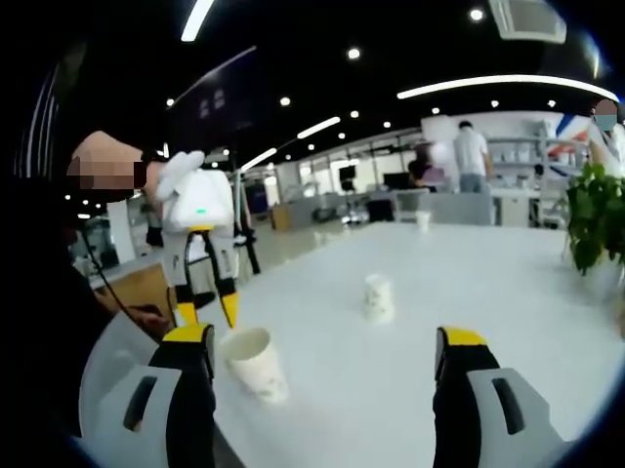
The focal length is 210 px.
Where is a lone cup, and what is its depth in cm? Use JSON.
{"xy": [377, 297], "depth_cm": 37.1}
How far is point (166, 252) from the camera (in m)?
0.185
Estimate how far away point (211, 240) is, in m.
0.216
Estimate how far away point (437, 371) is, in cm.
7.1
